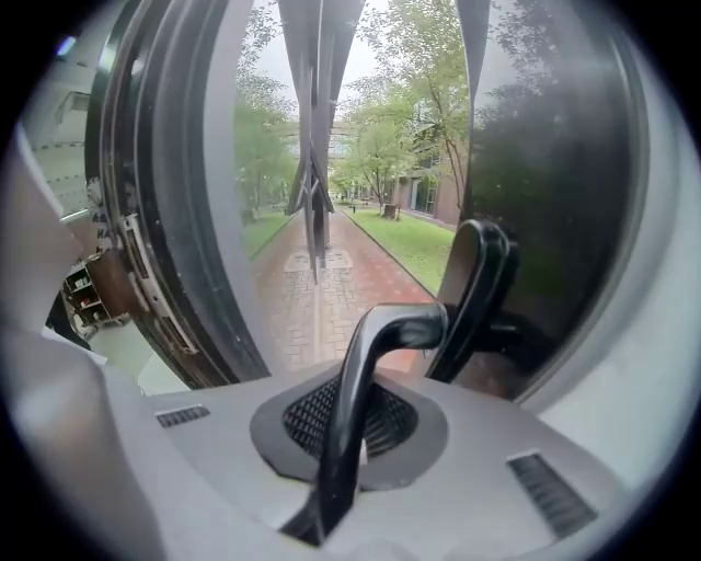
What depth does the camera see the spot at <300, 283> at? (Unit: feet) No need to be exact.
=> Along the camera's viewing axis, the spot at <300, 283> is 8 ft out.
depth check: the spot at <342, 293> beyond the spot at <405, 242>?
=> no
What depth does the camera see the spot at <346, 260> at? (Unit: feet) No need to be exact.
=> The spot at <346, 260> lies at roughly 10 ft from the camera.
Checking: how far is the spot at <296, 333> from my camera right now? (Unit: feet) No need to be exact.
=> The camera sees the spot at <296, 333> at a depth of 5 ft.
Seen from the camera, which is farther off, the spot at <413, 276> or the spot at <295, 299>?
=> Depth comparison of the spot at <413, 276> and the spot at <295, 299>: the farther is the spot at <413, 276>.
